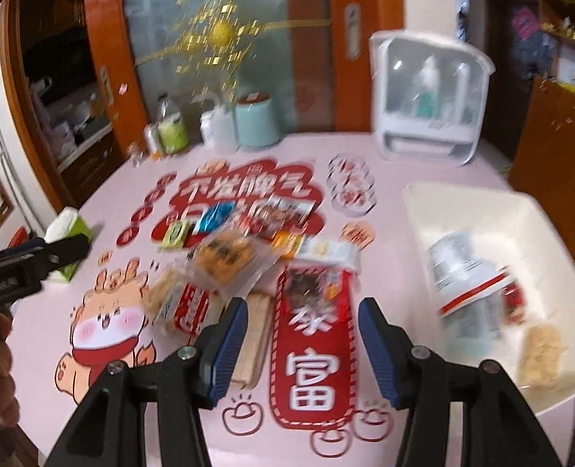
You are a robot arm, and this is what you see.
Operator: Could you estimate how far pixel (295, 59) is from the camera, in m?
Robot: Around 0.584 m
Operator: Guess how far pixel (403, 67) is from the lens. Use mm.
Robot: Around 412 mm
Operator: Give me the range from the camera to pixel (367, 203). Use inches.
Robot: Around 17.2 in
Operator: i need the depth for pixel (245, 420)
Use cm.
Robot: Around 20.9 cm
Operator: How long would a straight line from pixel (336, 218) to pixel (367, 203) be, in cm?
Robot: Around 7.1 cm
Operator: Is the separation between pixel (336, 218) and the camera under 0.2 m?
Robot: Nope
